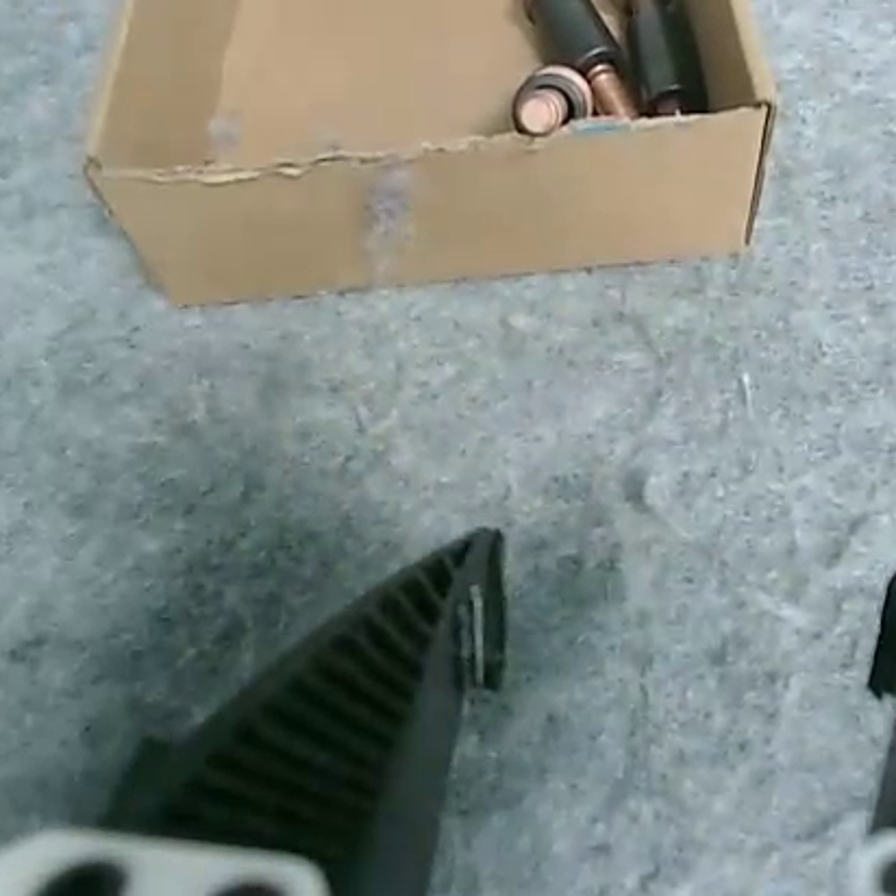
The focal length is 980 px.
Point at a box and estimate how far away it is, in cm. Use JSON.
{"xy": [422, 214], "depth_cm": 22.7}
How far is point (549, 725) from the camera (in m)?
0.190
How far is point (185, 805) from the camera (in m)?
0.079
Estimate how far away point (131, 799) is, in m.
0.079
